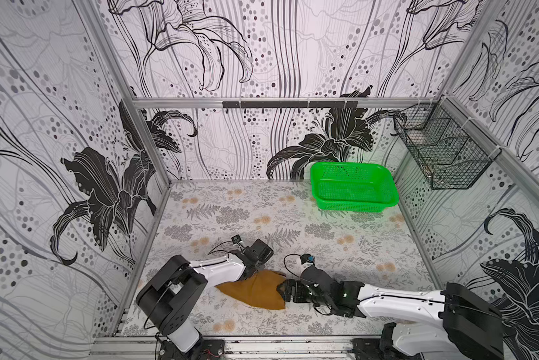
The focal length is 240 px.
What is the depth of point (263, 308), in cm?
84.0
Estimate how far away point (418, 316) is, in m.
0.484
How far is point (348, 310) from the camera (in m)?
0.591
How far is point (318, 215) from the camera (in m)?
1.095
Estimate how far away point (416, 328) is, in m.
0.585
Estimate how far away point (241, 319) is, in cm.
82.2
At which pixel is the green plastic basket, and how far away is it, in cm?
(347, 186), 121.4 cm
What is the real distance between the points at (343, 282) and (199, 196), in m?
0.795
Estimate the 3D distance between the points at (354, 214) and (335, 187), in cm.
17.6
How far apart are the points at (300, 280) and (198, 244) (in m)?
0.528
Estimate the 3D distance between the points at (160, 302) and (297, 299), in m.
0.399
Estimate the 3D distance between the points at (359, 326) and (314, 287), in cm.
31.4
